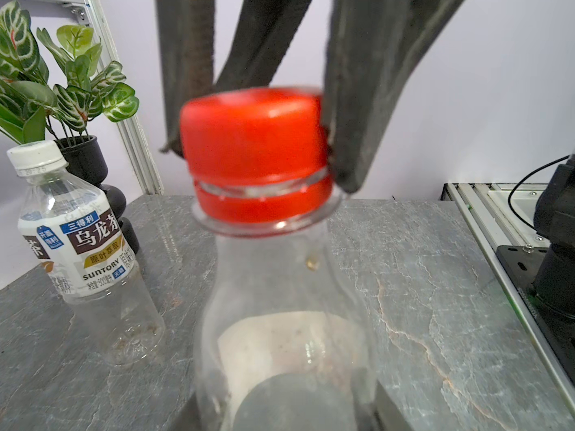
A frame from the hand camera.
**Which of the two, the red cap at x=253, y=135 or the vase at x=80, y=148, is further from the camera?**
The vase.

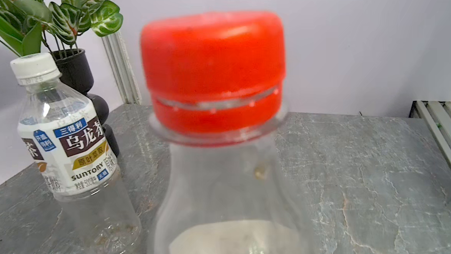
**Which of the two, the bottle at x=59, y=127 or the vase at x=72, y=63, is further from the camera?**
The vase.

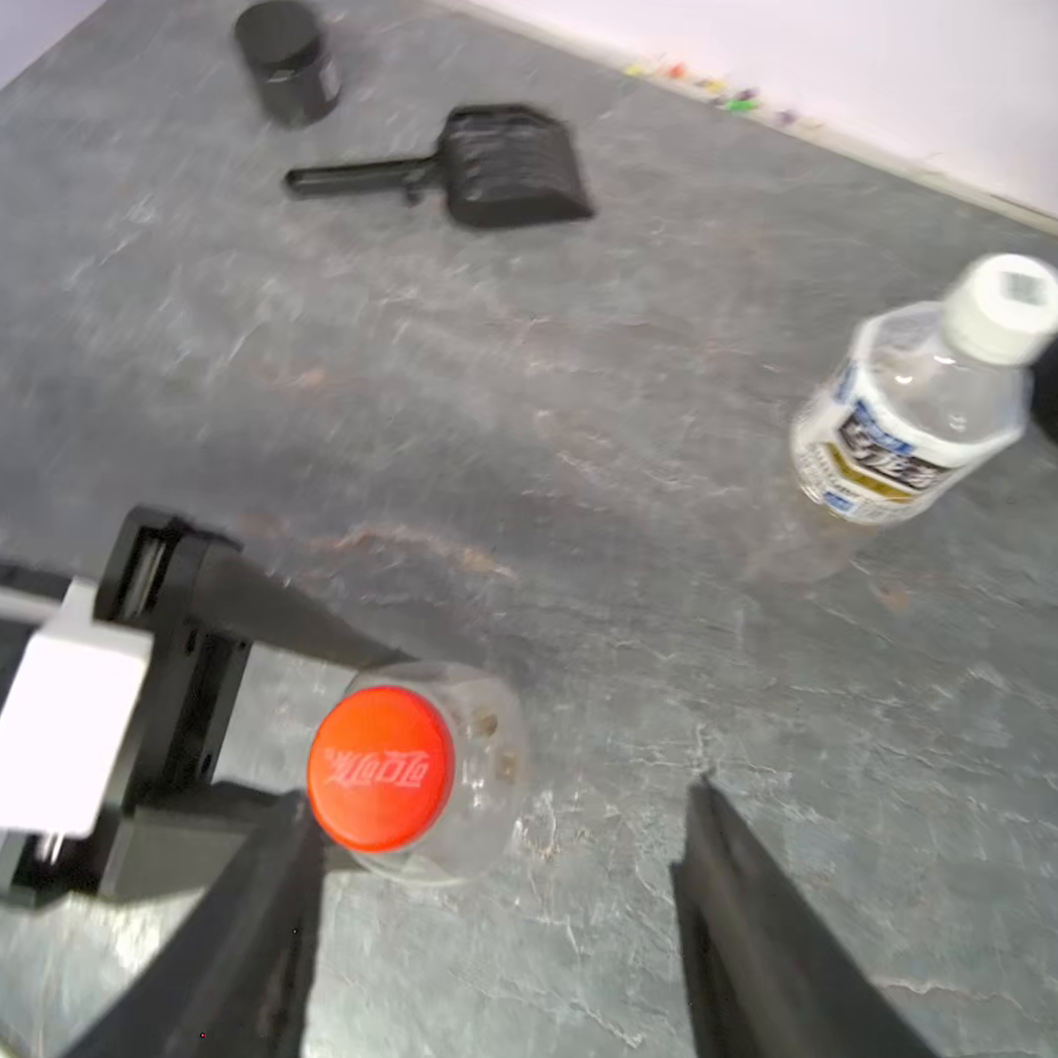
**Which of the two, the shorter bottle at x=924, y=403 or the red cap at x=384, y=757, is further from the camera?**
The shorter bottle.

